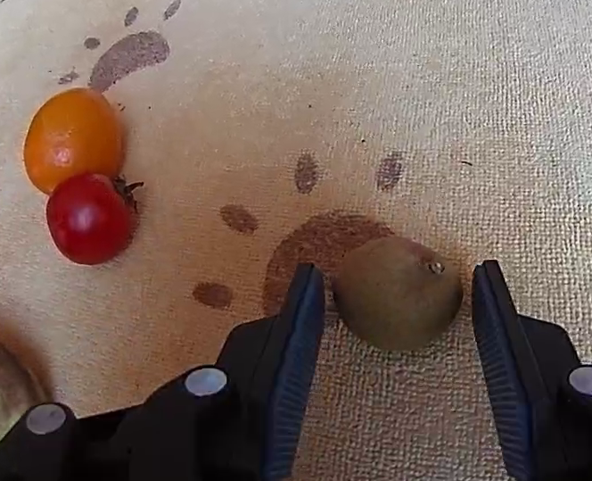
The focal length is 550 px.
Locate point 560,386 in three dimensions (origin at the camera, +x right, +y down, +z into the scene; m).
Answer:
(0.039, 0.024, 0.076)

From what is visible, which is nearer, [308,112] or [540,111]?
[540,111]

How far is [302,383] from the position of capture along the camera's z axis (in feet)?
0.328

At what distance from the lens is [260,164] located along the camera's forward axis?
0.177 m

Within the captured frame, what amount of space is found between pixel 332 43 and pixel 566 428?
0.165 metres

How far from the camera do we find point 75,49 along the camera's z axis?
0.860 feet

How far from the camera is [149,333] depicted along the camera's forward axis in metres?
0.157

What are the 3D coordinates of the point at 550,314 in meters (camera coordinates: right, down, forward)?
(0.060, 0.020, 0.121)

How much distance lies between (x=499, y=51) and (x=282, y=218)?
3.66 inches

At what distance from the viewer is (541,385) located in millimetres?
79

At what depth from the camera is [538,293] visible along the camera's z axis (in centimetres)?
12.5

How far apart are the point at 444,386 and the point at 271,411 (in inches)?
2.17

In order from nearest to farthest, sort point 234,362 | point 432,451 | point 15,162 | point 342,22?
point 234,362 → point 432,451 → point 342,22 → point 15,162

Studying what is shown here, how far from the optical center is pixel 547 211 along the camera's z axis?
0.134 metres

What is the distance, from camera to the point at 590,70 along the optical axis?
15.3 cm

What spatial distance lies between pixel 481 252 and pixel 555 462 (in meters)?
0.076

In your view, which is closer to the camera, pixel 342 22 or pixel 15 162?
pixel 342 22

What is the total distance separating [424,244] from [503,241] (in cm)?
2.1

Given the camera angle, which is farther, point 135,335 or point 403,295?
point 135,335

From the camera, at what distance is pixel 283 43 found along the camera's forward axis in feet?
0.677

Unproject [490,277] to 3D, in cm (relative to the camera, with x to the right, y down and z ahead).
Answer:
(3.9, 0.8, 10.7)

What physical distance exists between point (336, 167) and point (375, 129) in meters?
0.018

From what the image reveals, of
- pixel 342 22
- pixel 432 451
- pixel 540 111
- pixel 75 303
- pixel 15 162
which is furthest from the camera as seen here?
pixel 15 162
